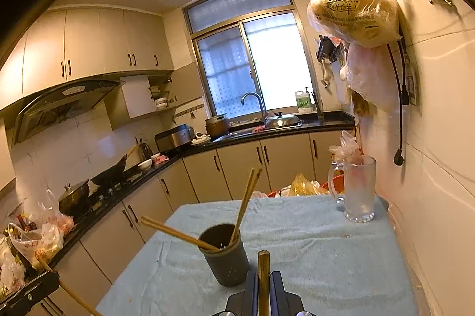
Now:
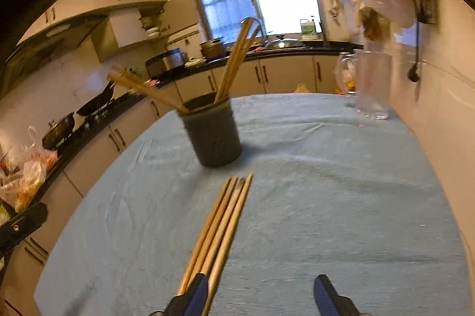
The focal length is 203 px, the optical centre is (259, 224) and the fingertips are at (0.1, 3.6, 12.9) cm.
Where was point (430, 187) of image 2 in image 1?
[399, 292]
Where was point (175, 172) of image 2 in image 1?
[198, 286]
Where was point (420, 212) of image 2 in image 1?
out of view
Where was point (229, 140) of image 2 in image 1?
[240, 268]
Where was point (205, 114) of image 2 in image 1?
[222, 253]
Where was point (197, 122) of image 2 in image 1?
[216, 258]
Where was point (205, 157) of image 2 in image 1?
[222, 280]
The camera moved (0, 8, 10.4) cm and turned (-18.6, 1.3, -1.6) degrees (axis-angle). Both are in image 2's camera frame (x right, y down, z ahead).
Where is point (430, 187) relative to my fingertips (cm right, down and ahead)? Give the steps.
Same point in image 1: (399, 292)
Lens distortion: too large to triangulate
Depth by eye ≈ 20.3 cm
Right of the camera ≈ 23.7 cm
Down from the camera ≈ -5.2 cm
From the fingertips = (right, down, depth) − fingertips = (23.7, -5.2, 20.3) − (0.1, 3.6, 12.9) = (23.6, -8.8, 7.4) cm
Would closing now pinch that exact spot? no
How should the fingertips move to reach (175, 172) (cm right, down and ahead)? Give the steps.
Same point in image 1: (198, 286)
Lens distortion: too large to triangulate
Depth by eye ≈ 31.2 cm
Right of the camera ≈ -14.1 cm
Down from the camera ≈ -8.7 cm
From the fingertips = (right, down, depth) − fingertips = (-14.1, -8.7, 31.2) − (0.1, 3.6, 12.9) = (-14.2, -12.3, 18.3) cm
Would closing now pinch that exact spot? no
